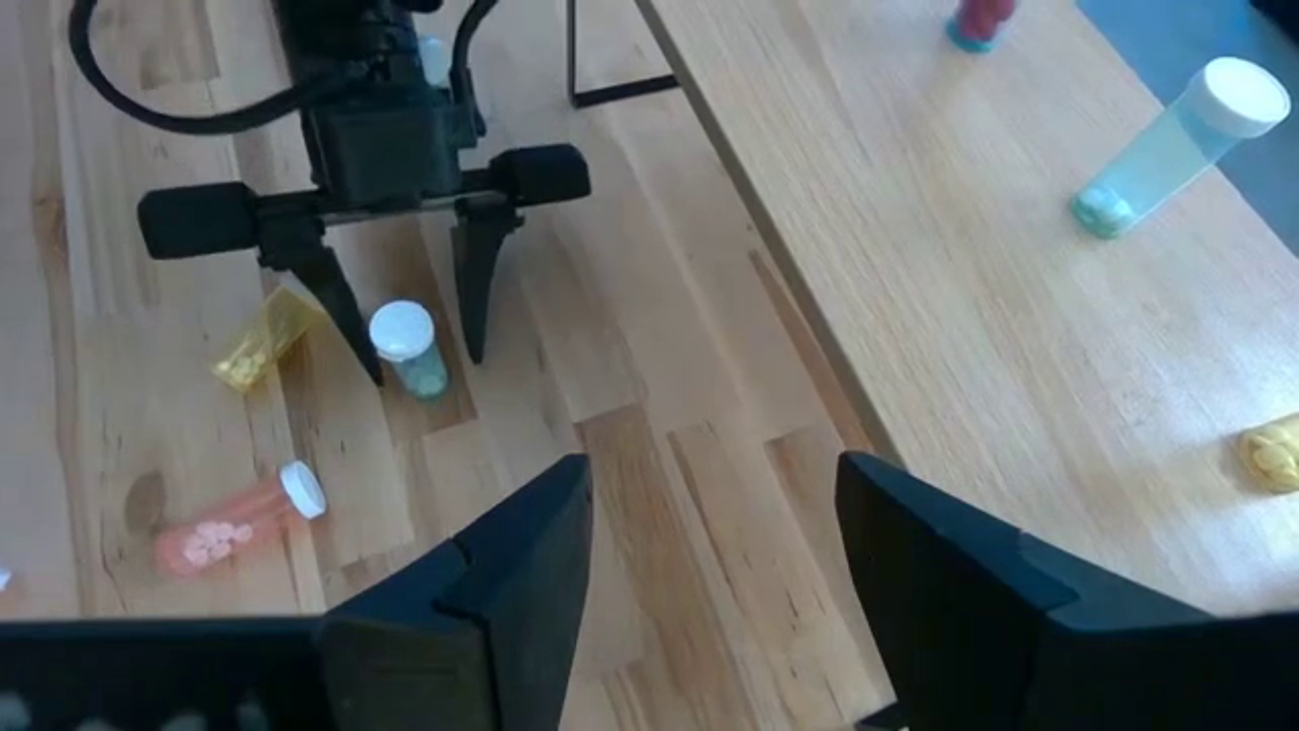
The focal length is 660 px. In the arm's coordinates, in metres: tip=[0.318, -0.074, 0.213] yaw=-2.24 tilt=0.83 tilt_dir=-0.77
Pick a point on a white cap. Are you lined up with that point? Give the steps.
White cap: pixel (299, 484)
Where the gripper would land if lowered straight down: (637, 618)
Gap right in the picture ~ -0.153 m
Gap up in the picture ~ 0.051 m
Picture right, in the arm's axes = (cos(yaw), sin(yaw)) = (cos(-2.24), sin(-2.24)) = (-0.620, -0.784)
Picture up, in the arm's axes = (-sin(yaw), cos(yaw)) = (0.784, -0.620)
Move = gap right * picture right + gap up * picture up = -0.153 * (-0.620, -0.784) + 0.051 * (0.784, -0.620) = (0.135, 0.088) m
Goal = tip + move = (0.318, -0.074) + (0.135, 0.088) = (0.453, 0.014) m
Distance to move = sqrt(0.135**2 + 0.088**2) = 0.161 m
Lined up (within 0.02 m)? 0.161 >= 0.02, so no
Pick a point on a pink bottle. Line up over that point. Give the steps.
Pink bottle: pixel (236, 524)
Where the gripper would land if lowered straight down: (637, 618)
Gap right in the picture ~ -0.184 m
Gap up in the picture ~ 0.036 m
Picture right, in the arm's axes = (cos(yaw), sin(yaw)) = (cos(-2.24), sin(-2.24)) = (-0.620, -0.784)
Picture up, in the arm's axes = (-sin(yaw), cos(yaw)) = (0.784, -0.620)
Move = gap right * picture right + gap up * picture up = -0.184 * (-0.620, -0.784) + 0.036 * (0.784, -0.620) = (0.142, 0.122) m
Goal = tip + move = (0.318, -0.074) + (0.142, 0.122) = (0.460, 0.048) m
Distance to move = sqrt(0.142**2 + 0.122**2) = 0.187 m
Lined up before the move (within 0.02 m)? 0.187 >= 0.02, so no
